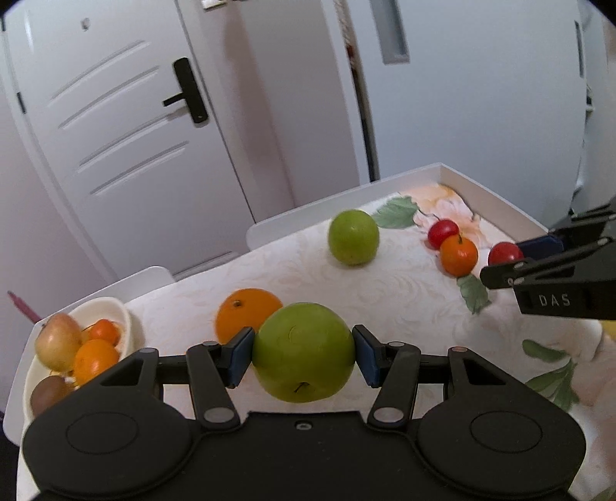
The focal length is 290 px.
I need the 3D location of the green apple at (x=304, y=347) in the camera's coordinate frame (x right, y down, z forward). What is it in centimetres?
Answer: (0.0, 3.4, 12.2)
